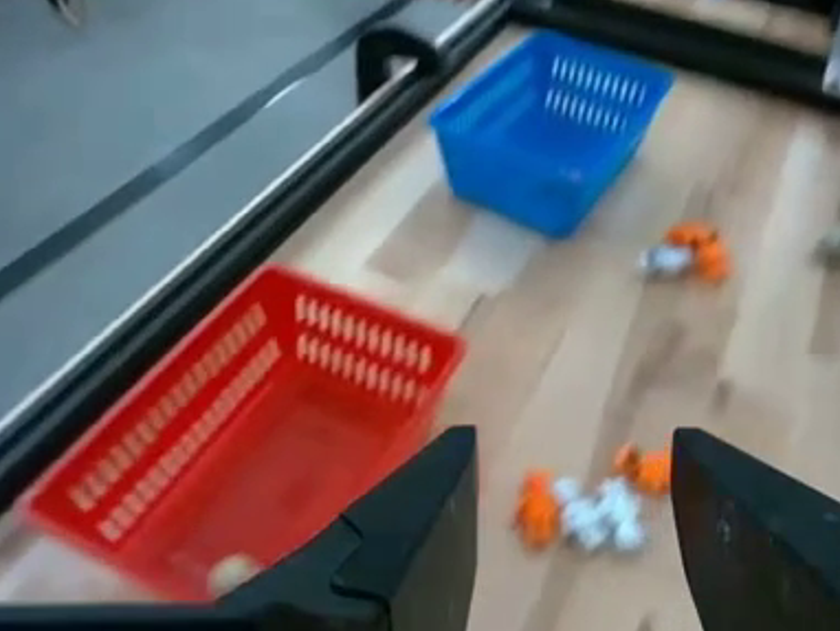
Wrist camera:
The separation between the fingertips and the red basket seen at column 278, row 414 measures 28cm.
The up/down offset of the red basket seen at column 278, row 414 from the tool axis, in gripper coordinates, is 10cm down.
